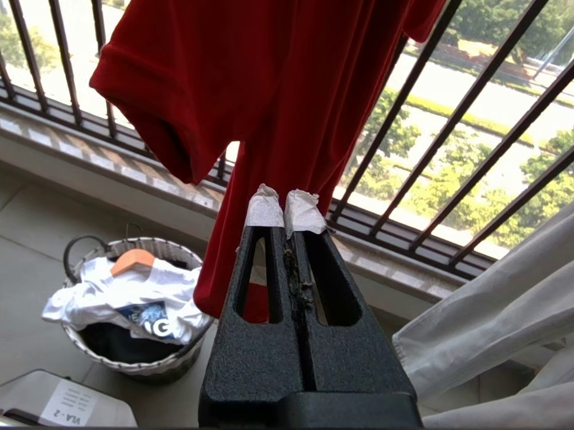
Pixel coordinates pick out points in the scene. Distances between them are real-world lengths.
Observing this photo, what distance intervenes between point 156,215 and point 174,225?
7.3cm

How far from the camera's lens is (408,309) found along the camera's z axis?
1.25m

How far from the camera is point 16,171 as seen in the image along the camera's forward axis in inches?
56.08

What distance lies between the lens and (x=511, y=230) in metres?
1.10

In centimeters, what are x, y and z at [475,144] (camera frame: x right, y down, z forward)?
(43.0, -16.1, 95.4)

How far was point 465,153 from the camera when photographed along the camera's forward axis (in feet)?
3.20

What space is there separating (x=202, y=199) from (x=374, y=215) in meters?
0.51

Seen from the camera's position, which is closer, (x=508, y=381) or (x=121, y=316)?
(x=121, y=316)

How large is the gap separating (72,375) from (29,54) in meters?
0.97

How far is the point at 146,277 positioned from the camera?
37.91 inches

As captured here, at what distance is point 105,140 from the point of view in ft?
4.09

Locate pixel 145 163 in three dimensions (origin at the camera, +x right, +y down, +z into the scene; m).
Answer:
(-0.459, -0.166, 1.251)

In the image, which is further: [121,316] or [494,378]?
[494,378]

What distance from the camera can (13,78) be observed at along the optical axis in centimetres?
125.9

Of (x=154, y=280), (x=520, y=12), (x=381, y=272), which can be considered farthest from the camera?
(x=381, y=272)

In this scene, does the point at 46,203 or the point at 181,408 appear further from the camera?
the point at 46,203

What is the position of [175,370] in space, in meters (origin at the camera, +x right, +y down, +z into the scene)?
(-0.280, 0.394, 0.979)

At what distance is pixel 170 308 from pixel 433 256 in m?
0.77

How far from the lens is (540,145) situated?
35.89 inches

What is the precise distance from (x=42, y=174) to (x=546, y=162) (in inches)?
59.18

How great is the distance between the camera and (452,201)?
3.442ft

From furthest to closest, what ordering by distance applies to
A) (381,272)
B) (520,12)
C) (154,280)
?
(381,272) → (154,280) → (520,12)

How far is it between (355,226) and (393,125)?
0.34 meters
